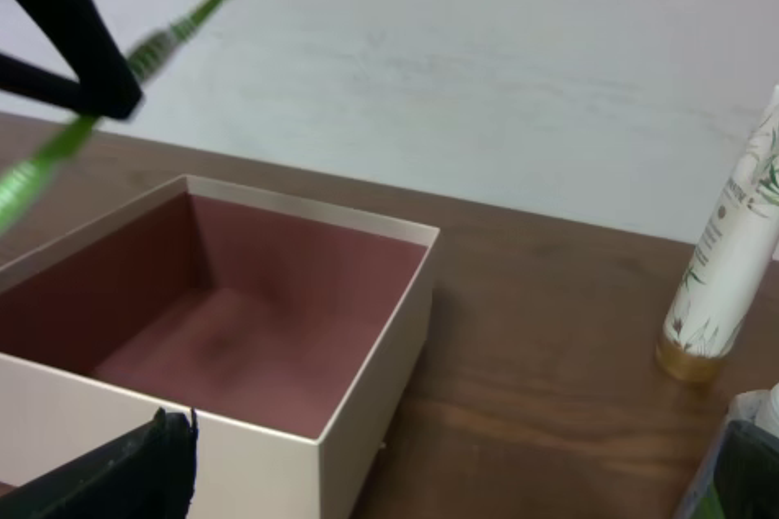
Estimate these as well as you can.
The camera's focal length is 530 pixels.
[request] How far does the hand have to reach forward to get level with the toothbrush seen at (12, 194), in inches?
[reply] approx. 4.2 inches
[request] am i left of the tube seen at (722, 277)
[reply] yep
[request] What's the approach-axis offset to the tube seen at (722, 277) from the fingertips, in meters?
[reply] approx. 0.232 meters
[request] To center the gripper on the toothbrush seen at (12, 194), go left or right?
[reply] left
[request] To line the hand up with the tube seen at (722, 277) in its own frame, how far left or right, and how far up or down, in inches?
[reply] 6.7 inches to the right and 2.9 inches down
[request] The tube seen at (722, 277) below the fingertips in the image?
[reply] nope
